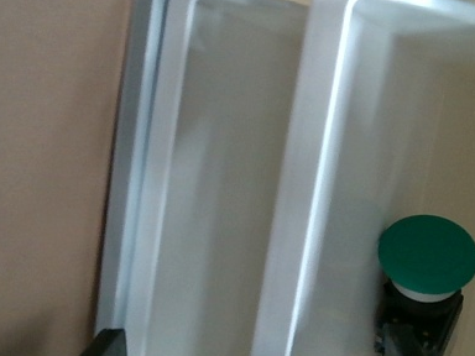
- To increase the gap between the green-capped button at x=429, y=256 and the lowest tray fronts at x=224, y=168 by moving only the green-capped button at x=429, y=256, do I sweep it right or left in the image?
= right
- From the point of view of a person staring straight into this camera, is the green-capped button at x=429, y=256 toward their left or right?
= left
